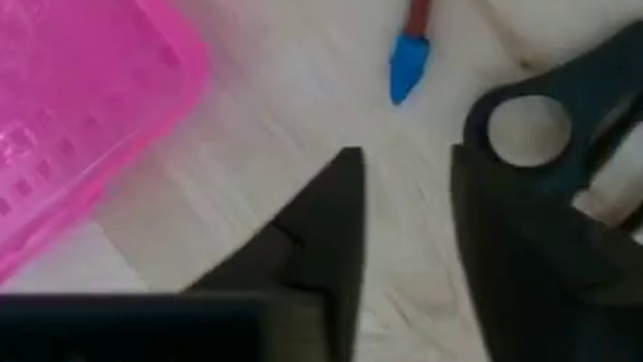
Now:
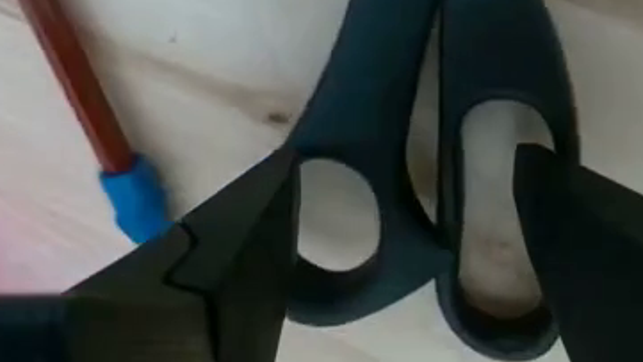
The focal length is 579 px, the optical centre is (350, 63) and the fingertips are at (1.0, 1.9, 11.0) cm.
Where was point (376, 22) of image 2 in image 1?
[634, 50]
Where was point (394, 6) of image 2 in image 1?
out of view
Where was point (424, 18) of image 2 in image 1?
out of view
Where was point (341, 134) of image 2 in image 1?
[571, 96]
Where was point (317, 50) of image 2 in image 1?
[575, 41]
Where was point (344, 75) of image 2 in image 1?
[588, 68]
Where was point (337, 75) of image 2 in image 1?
[584, 65]
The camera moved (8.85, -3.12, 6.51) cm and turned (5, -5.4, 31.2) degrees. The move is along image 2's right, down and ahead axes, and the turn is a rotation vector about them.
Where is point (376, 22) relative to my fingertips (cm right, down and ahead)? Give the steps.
Same point in image 1: (634, 50)
Lens distortion: small
With the camera's turn undone = (634, 50) rotated by (-5, 5.4, -31.2) degrees = (662, -67)
Disparity in x = 662 − 376 = 286 px
Pixels from centre = 662 − 350 = 312 px
Depth = (focal length × move right − pixels from centre × move ahead) ÷ disparity = (579 × 8.85 − 312 × 6.51) ÷ 286 = (5124.15 − 2031.12) ÷ 286 = 3093.03 ÷ 286 = 10.8 cm
Right of the camera = (x − centre x) × depth ÷ focal length = (376 − 350) × 10.8 ÷ 579 = 0.5 cm
Down from the camera = (y − centre y) × depth ÷ focal length = (22 − 63) × 10.8 ÷ 579 = -0.8 cm
Offset = (right, down, depth) − fingertips = (0.5, -0.8, 10.8) − (1.0, 1.9, 11.0) = (-0.5, -2.7, -0.2) cm
Between the fingers? no
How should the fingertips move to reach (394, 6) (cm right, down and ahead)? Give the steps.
Same point in image 1: out of view, so can't triangulate
Depth ≈ 10.5 cm
Right of the camera = (x − centre x) × depth ÷ focal length = (394 − 350) × 10.5 ÷ 579 = 0.8 cm
Down from the camera = (y − centre y) × depth ÷ focal length = (6 − 63) × 10.5 ÷ 579 = -1.0 cm
Offset = (right, down, depth) − fingertips = (0.8, -1.0, 10.5) − (1.0, 1.9, 11.0) = (-0.2, -2.9, -0.5) cm
Between the fingers? no
